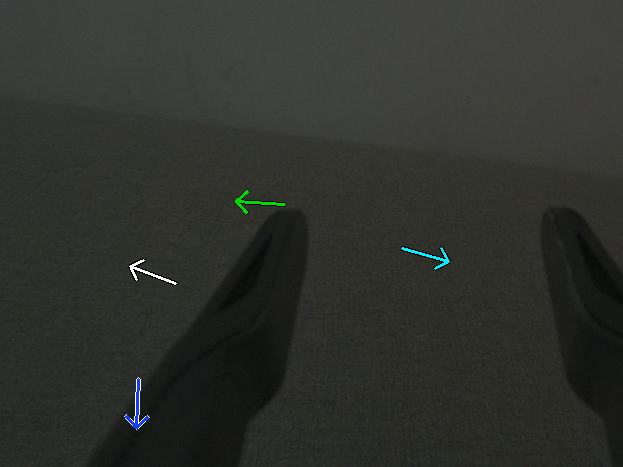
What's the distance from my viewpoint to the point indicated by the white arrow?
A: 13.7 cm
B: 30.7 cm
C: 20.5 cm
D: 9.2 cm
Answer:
B
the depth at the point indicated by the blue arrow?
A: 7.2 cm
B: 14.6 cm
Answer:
A
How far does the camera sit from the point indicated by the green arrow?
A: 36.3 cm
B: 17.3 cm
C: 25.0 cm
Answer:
A
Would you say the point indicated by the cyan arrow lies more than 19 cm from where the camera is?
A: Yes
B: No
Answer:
A
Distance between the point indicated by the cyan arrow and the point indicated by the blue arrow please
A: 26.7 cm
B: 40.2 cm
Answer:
A
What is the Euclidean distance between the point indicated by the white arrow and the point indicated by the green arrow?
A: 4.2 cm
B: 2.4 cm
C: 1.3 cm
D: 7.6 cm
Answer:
D
